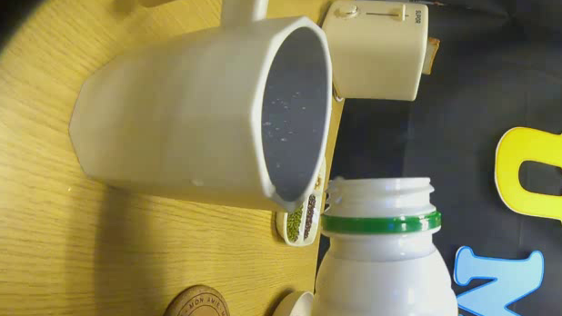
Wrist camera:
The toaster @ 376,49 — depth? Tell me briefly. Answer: The distance between the lens and the toaster @ 376,49 is 41.1cm.
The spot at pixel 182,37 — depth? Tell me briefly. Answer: The distance between the lens and the spot at pixel 182,37 is 11.3cm.
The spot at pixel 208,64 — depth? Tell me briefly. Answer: The distance between the lens and the spot at pixel 208,64 is 8.7cm.
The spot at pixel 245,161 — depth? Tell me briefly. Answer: The distance between the lens and the spot at pixel 245,161 is 8.2cm.
